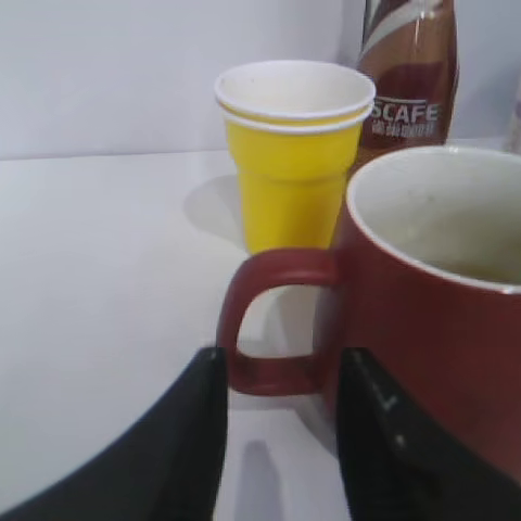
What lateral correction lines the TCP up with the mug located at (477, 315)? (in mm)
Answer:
Around 46 millimeters to the right.
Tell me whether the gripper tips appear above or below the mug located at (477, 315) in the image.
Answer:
In the image, the gripper tips are below the mug located at (477, 315).
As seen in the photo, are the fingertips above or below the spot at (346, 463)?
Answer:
In the photo, the fingertips are above the spot at (346, 463).
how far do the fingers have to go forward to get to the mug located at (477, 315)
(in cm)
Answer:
1.4 centimeters in the pointing direction.
